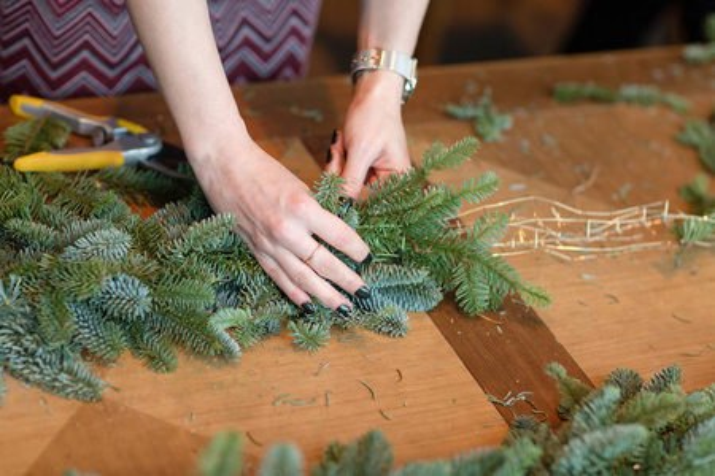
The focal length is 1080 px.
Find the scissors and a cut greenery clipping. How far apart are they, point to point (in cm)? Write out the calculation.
Scissors: pixel (104, 142), depth ≈ 103.8 cm
Cut greenery clipping: pixel (618, 95), depth ≈ 128.7 cm
Gap in the image plane ≈ 56.1 cm
Depth gap = 128.7 − 103.8 = 24.9 cm
Straight-line distance = √(gap in the image plane² + depth gap²) = √(56.1² + 24.9²) = 61.4 cm
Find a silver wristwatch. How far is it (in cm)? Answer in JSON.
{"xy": [386, 64], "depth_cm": 105.6}
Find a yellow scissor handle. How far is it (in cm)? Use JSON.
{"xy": [65, 113], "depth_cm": 104.8}
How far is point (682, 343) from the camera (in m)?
0.96
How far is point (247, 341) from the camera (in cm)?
87.1
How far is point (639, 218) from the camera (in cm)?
110.1
